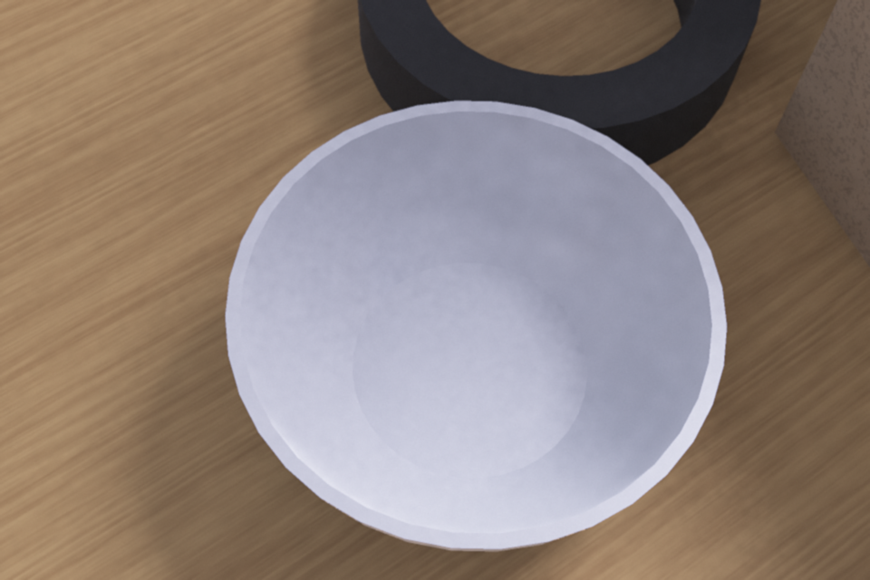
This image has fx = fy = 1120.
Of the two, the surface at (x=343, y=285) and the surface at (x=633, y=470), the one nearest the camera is the surface at (x=633, y=470).
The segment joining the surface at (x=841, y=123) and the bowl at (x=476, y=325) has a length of 102 mm.
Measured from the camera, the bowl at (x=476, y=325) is 271 mm away.
